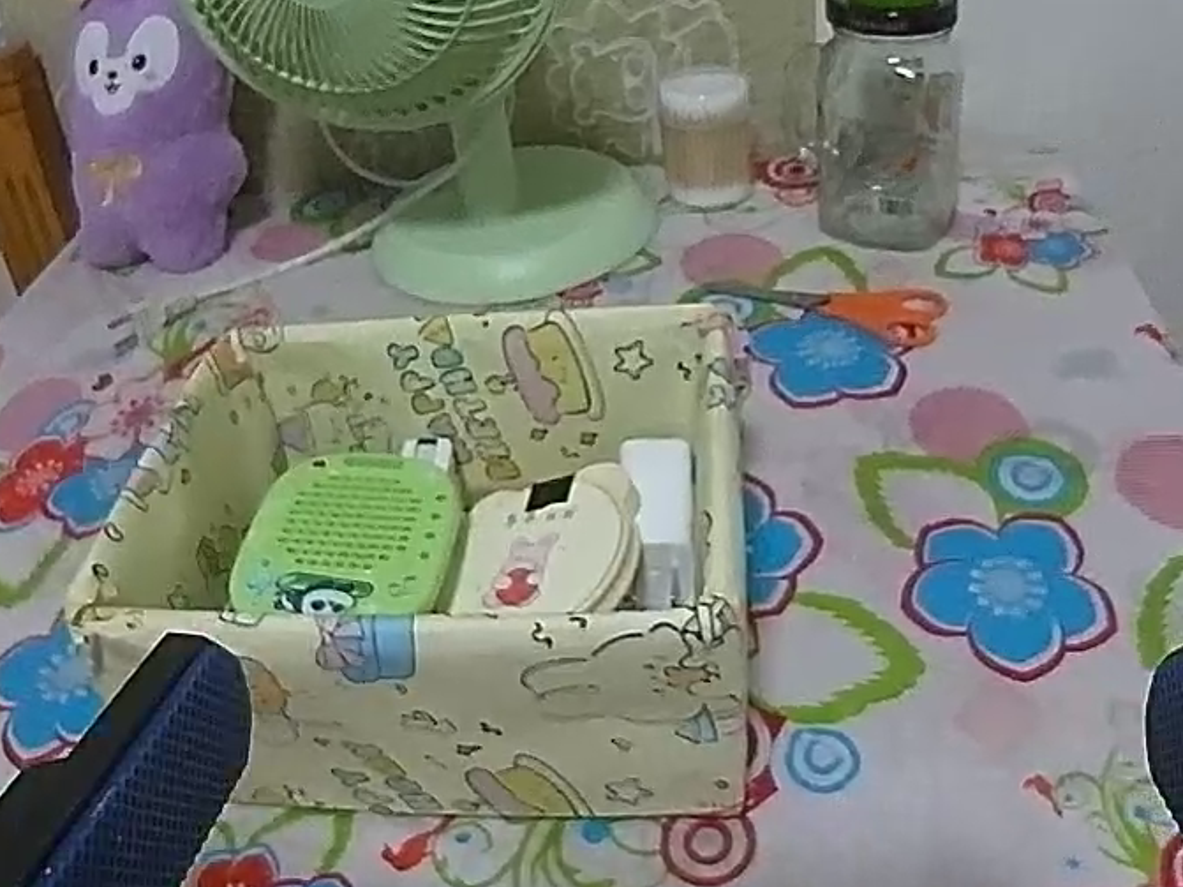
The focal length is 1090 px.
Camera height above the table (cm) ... 30
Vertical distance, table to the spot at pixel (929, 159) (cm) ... 5
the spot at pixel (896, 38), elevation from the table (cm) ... 12
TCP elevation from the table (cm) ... 20
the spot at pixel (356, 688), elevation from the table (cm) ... 8
